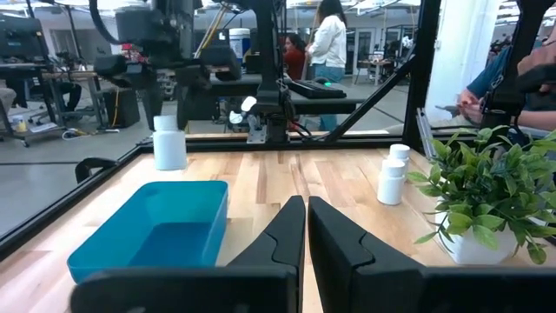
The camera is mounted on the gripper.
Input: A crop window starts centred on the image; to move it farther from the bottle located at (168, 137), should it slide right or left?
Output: Right
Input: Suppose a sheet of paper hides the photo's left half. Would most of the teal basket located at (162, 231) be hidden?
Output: Yes
